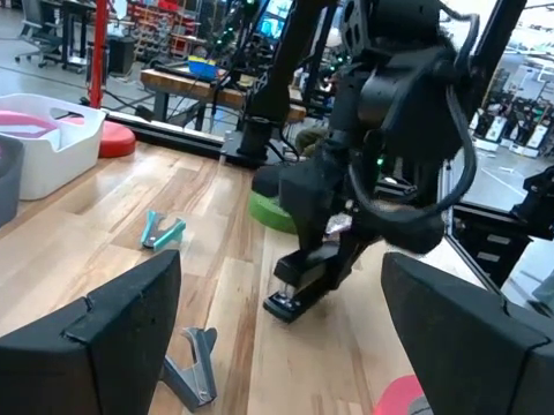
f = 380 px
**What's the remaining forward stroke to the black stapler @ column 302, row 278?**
Roughly 20.0 centimeters ahead of the tips.

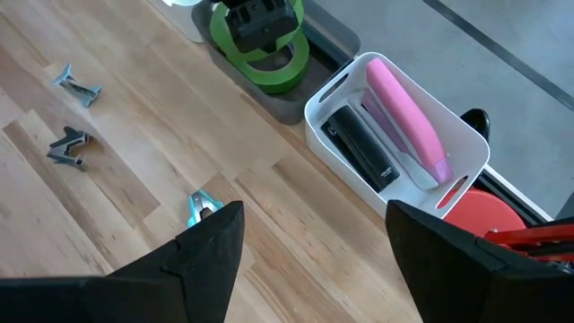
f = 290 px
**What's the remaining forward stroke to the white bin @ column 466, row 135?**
Roughly 24.0 centimeters ahead of the tips.

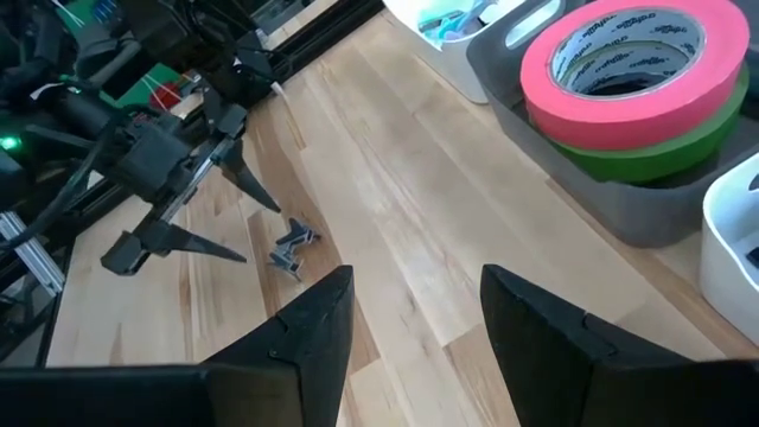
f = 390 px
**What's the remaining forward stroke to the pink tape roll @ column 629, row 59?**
Roughly 20.2 centimeters ahead of the tips.

